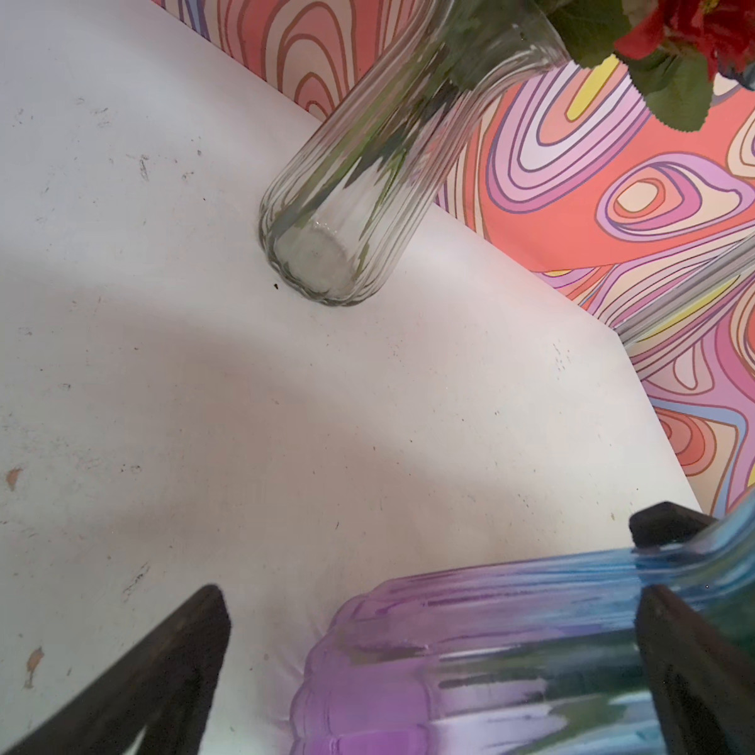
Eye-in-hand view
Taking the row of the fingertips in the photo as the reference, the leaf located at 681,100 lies above it.
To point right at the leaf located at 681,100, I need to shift 15 cm to the right and 11 cm up.
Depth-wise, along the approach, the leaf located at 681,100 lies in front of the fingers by 22 cm.
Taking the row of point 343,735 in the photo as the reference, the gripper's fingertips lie above it.
